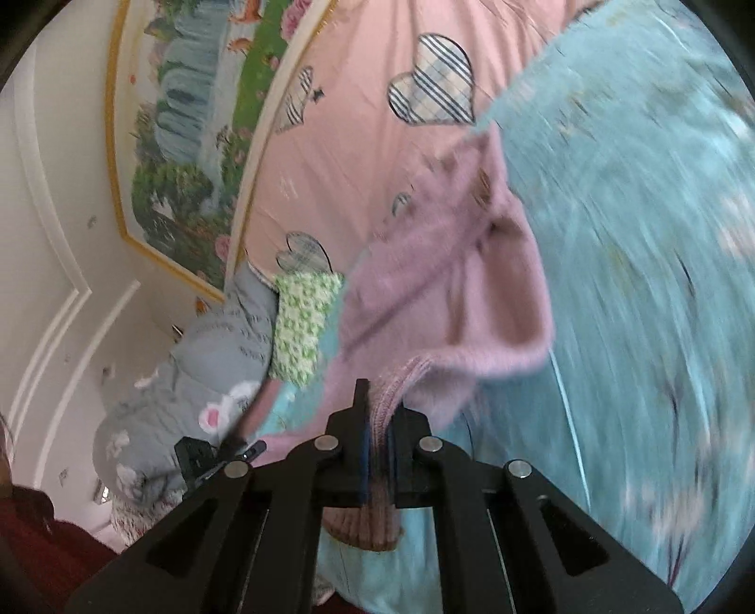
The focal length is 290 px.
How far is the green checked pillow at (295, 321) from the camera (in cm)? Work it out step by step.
Actual size ≈ 36.1 cm
Opposite edges: (278, 378), (311, 272)
Size in the image = √((311 − 278)² + (378 − 272)²) = 111 px
Depth = focal length × actual size ÷ size in the image = 290 × 36.1 ÷ 111 = 94.3 cm
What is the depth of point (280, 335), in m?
0.891
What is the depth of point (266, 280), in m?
0.954
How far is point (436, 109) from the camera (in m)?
0.451
